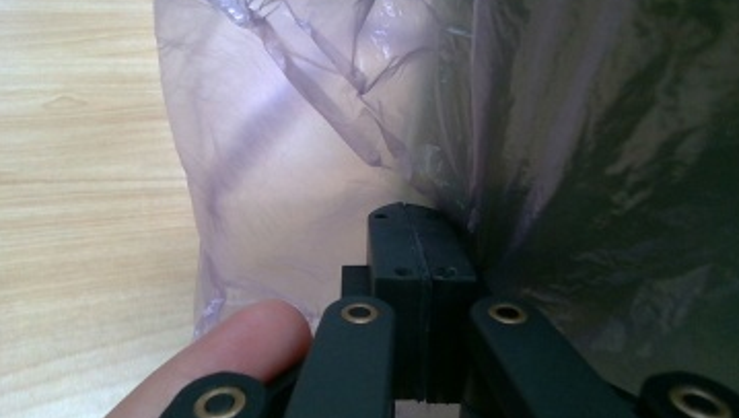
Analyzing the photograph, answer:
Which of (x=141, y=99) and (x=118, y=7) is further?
(x=118, y=7)

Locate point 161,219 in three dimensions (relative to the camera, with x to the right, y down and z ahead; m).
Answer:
(-0.103, 0.005, 0.219)

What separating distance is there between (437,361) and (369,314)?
0.064 ft

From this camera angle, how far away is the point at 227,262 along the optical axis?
0.211 m

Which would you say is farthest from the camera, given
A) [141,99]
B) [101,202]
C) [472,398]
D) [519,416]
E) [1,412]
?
[141,99]

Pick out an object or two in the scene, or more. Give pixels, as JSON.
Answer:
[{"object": "bag", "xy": [280, 145]}]

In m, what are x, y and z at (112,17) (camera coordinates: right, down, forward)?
(-0.186, -0.139, 0.322)

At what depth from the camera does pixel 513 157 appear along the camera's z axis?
0.307ft

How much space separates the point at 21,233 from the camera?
7.77 inches

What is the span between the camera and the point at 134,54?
30.0 cm

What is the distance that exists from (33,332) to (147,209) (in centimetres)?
7.2

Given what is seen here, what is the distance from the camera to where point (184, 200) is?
0.230m

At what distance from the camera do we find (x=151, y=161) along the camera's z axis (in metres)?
0.242

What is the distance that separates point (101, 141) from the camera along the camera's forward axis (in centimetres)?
24.4

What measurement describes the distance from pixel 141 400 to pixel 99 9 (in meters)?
0.355

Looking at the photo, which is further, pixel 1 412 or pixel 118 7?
pixel 118 7

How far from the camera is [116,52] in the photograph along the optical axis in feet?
0.973
